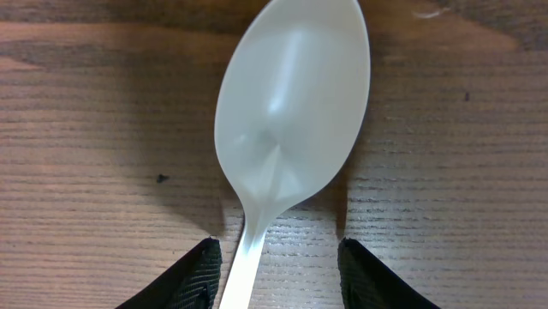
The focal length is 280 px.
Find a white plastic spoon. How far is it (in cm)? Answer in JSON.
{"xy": [292, 104], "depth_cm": 8.1}
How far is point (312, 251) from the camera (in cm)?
10.5
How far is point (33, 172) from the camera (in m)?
0.098
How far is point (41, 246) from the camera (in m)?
0.112
